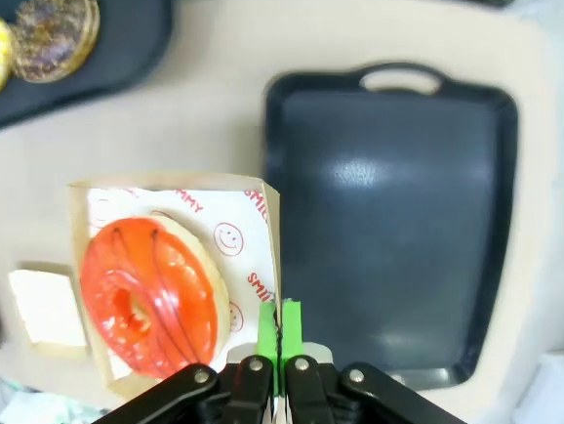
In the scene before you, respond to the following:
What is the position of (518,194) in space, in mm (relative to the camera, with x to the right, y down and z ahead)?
(292, -24, 371)

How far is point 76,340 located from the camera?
45.6 cm

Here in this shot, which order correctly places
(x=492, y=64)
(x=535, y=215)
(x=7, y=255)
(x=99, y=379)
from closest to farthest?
(x=492, y=64) → (x=535, y=215) → (x=7, y=255) → (x=99, y=379)

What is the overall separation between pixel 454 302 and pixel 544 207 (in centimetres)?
17.6

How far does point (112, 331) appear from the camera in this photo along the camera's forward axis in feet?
0.511

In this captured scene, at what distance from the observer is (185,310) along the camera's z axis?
14.3cm

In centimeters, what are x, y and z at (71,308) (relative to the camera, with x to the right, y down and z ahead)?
(-30.7, 13.8, 44.2)

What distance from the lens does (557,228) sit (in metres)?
0.857

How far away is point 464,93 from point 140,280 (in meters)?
0.363

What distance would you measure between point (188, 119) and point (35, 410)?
789 millimetres

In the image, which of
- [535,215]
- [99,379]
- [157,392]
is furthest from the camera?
[99,379]

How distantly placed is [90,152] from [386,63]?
0.354m

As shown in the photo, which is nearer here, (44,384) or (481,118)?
(481,118)

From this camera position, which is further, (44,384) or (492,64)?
(44,384)

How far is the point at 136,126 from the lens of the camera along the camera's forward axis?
37.9 cm

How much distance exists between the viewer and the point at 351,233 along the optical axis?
0.390 metres

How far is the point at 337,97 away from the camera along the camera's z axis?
358 millimetres

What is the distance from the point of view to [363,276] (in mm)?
401

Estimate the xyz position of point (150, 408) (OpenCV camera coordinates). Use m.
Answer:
(-0.035, 0.052, 0.079)

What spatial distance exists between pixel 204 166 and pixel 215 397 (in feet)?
1.049

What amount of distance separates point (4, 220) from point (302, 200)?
44.1cm

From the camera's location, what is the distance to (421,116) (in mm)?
357

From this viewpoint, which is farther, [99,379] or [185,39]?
[99,379]
